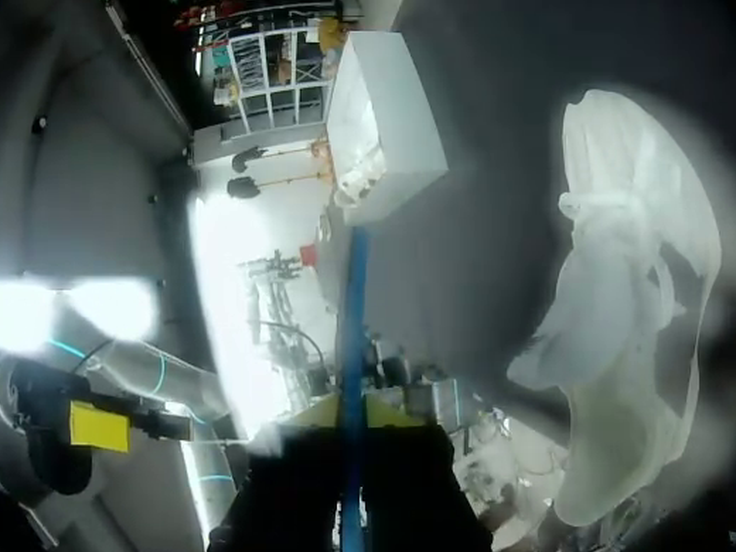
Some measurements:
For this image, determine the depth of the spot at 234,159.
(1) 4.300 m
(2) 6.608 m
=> (1) 4.300 m
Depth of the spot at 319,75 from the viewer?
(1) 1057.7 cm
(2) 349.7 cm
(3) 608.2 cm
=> (2) 349.7 cm
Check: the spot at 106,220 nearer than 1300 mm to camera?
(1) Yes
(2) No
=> (2) No
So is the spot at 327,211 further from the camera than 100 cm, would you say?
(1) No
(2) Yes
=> (2) Yes
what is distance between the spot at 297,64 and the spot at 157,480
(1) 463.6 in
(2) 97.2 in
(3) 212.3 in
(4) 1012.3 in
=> (3) 212.3 in
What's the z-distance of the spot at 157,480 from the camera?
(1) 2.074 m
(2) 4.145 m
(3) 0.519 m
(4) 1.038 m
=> (1) 2.074 m
